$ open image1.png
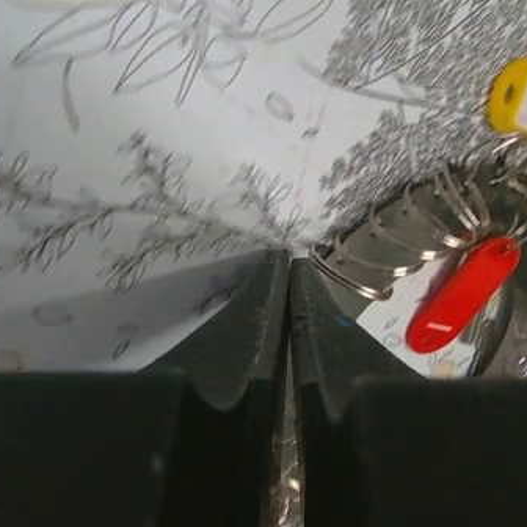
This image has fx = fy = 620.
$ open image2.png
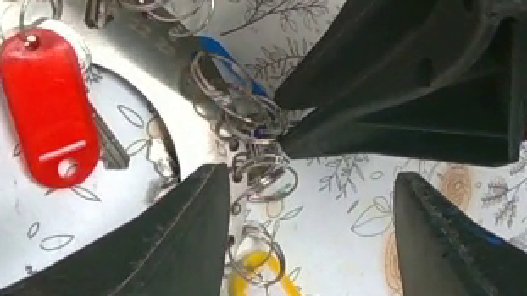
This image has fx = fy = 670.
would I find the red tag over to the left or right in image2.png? left
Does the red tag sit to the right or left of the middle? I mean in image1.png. right
